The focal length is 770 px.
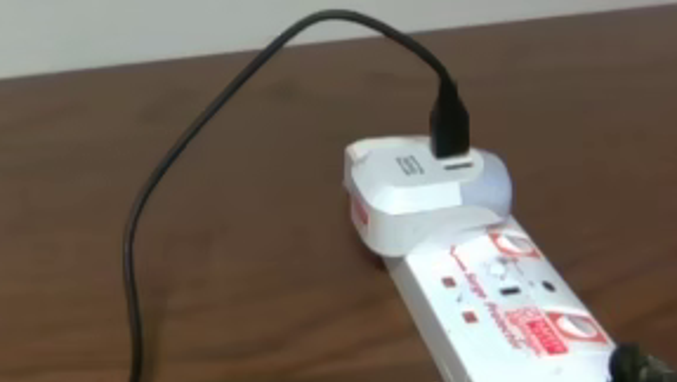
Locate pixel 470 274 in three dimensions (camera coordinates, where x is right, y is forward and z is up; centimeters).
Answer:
(5.4, 34.0, -3.5)

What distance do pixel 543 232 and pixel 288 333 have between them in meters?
0.149

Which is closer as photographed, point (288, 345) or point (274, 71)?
point (288, 345)

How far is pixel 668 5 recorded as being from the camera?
0.684 metres

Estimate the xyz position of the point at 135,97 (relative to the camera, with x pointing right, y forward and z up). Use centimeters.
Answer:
(-14.9, 54.4, 6.8)

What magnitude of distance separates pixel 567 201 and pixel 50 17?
0.390 meters

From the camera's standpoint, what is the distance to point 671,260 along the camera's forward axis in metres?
0.397

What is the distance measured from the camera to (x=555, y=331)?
31.5 centimetres

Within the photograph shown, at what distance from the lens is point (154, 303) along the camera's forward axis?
14.15 inches

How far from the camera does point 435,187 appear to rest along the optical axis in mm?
349

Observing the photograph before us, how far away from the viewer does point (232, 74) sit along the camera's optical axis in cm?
57.9

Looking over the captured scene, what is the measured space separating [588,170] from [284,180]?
0.171 meters

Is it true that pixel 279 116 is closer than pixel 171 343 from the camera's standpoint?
No

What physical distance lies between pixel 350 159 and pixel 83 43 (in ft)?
1.006

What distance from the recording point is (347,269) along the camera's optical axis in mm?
383

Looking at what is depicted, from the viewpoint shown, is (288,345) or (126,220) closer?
(288,345)

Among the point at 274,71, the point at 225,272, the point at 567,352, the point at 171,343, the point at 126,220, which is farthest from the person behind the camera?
the point at 274,71

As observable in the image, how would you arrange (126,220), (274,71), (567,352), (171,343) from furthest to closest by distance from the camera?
(274,71) → (126,220) → (171,343) → (567,352)

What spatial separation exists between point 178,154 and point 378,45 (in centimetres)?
23.3

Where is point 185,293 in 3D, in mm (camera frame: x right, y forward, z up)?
(-75, 367, -50)

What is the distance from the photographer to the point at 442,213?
349 mm

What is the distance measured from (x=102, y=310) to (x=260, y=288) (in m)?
0.076

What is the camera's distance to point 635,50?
608mm
